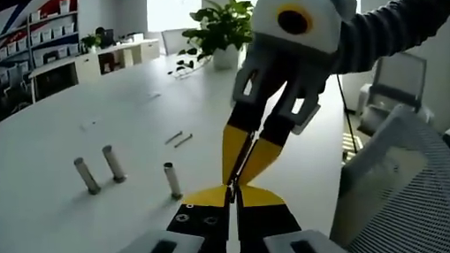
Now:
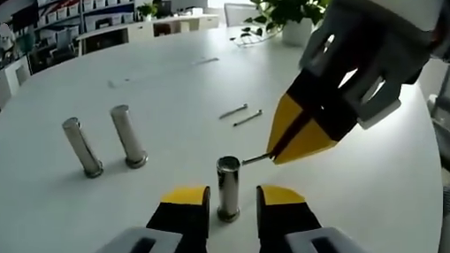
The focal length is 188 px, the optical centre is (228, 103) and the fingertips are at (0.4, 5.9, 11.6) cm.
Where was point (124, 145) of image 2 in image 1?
[112, 169]
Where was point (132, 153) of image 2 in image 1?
[118, 173]
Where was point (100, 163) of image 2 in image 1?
[97, 183]
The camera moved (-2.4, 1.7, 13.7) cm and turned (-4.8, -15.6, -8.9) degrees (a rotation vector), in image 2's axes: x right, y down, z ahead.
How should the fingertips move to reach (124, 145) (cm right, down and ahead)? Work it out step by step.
In image 1: (112, 169)
Lens distortion: too large to triangulate
Estimated depth ≈ 16.2 cm
Right of the camera ≈ -10.3 cm
Down from the camera ≈ 4.1 cm
From the fingertips = (right, down, depth) − fingertips = (-10.3, 4.1, 16.2) − (0.4, 5.9, 11.6) = (-10.7, -1.8, 4.6) cm
Would closing now pinch that exact spot? no
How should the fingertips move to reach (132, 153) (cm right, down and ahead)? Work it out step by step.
In image 1: (118, 173)
Lens distortion: too large to triangulate
Estimated depth ≈ 16.7 cm
Right of the camera ≈ -9.7 cm
Down from the camera ≈ 5.0 cm
From the fingertips = (right, down, depth) − fingertips = (-9.7, 5.0, 16.7) − (0.4, 5.9, 11.6) = (-10.1, -0.9, 5.1) cm
Would closing now pinch that exact spot? no
